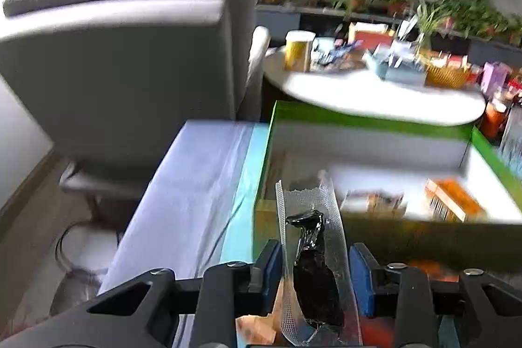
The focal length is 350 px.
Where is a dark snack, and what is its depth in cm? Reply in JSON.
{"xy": [314, 282], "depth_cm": 13.4}
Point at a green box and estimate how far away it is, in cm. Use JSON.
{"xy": [368, 154], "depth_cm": 46.6}
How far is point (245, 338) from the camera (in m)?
0.217
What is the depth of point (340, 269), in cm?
14.1
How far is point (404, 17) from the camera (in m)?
2.389
